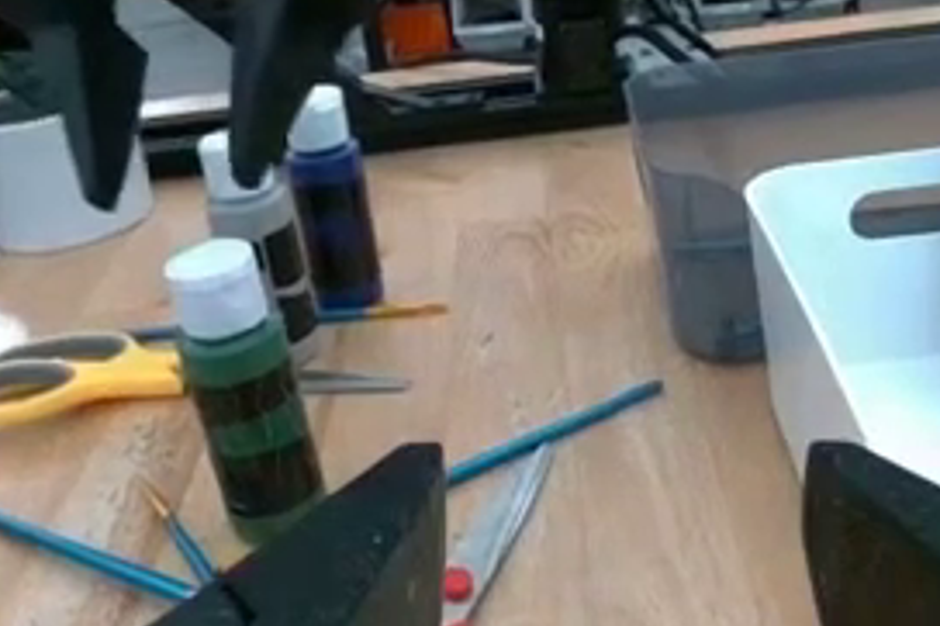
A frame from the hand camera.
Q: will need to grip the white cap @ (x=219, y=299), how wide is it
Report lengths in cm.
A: 3 centimeters
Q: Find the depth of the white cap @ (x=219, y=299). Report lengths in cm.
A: 33 centimeters
